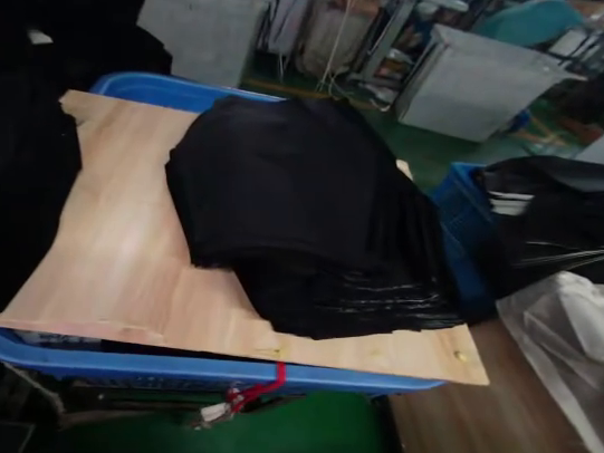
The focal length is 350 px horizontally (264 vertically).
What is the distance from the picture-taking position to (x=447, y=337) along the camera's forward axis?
37.3cm

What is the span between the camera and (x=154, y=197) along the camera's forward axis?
404 millimetres

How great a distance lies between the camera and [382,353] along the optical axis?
0.327 meters

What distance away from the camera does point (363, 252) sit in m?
0.345

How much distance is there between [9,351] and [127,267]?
133 millimetres

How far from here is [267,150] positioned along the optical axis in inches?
16.89

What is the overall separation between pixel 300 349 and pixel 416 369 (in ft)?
0.389

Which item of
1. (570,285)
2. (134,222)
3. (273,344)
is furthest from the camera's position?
(570,285)

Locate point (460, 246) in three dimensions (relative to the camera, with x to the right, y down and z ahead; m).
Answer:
(0.555, 0.110, 1.372)

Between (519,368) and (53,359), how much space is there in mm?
769

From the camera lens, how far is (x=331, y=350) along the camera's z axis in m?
0.306

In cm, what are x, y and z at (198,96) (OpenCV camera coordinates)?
(-20.8, -32.6, 74.4)

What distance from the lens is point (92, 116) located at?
0.497 meters

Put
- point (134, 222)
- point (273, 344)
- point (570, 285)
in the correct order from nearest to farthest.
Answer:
1. point (273, 344)
2. point (134, 222)
3. point (570, 285)

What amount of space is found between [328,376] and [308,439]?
0.793 m

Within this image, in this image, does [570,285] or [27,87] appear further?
[570,285]

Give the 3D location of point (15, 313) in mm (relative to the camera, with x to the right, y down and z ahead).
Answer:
(-229, 88, 233)

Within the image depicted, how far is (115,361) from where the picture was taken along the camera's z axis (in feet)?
0.766

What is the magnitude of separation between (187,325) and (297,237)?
14.4 centimetres

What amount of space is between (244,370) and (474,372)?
233mm

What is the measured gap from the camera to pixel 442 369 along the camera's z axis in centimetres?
33.3

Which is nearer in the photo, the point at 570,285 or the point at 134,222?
the point at 134,222
